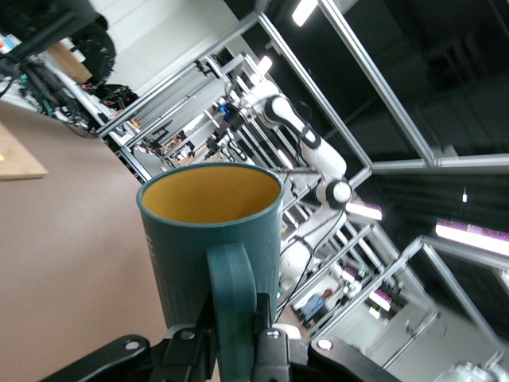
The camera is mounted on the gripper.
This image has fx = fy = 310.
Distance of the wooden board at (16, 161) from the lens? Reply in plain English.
The z-distance from the camera to the wooden board at (16, 161) is 67 cm.
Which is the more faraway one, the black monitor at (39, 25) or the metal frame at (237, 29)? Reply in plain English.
For the black monitor at (39, 25) versus the metal frame at (237, 29), the deeper object is the metal frame.
